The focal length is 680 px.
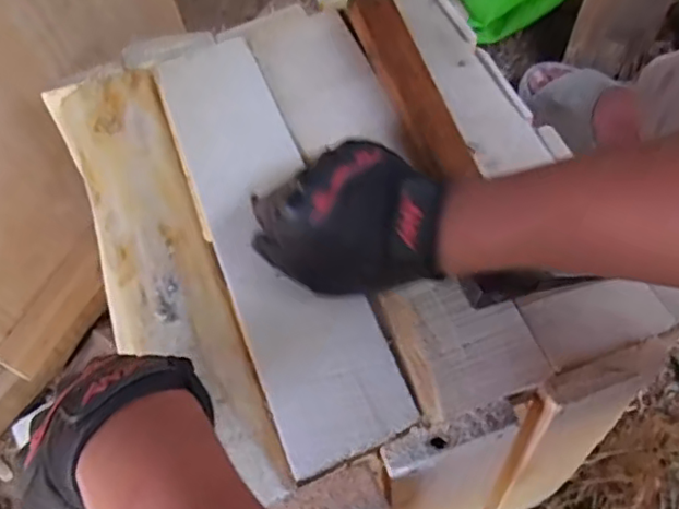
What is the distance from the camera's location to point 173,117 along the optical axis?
0.59m

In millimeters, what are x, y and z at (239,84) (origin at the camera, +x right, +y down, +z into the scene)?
(-87, -148, 598)

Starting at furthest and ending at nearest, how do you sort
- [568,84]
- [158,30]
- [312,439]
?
1. [568,84]
2. [158,30]
3. [312,439]

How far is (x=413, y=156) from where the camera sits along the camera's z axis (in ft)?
1.74

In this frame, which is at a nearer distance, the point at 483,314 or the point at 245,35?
the point at 483,314

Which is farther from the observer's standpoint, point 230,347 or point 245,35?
point 245,35

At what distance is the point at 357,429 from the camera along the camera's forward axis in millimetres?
440

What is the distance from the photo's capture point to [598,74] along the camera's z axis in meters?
1.01

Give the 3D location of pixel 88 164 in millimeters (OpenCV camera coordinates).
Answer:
(-213, -77, 581)

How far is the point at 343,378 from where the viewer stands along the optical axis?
45.8cm

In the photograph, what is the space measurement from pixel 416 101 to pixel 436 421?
10.07 inches

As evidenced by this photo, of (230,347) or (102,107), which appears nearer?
(230,347)

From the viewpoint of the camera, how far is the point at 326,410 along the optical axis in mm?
448

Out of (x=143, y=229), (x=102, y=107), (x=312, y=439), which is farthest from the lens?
(x=102, y=107)

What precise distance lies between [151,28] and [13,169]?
0.24 m

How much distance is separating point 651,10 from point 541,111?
0.20 m

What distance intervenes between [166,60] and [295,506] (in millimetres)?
404

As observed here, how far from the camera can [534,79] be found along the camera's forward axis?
103.6cm

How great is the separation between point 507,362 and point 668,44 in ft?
2.85

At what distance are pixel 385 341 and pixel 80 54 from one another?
1.648 ft

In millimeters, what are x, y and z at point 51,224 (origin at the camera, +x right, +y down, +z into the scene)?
(-327, -34, 778)

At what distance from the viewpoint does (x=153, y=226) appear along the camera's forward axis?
0.54m

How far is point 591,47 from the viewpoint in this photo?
102.6cm
